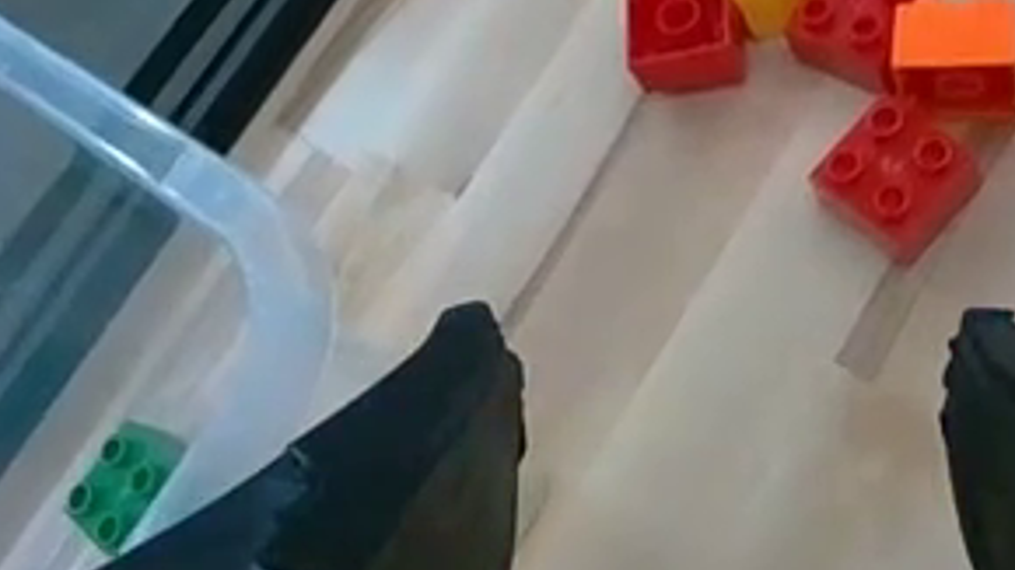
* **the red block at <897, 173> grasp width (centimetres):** 3.5
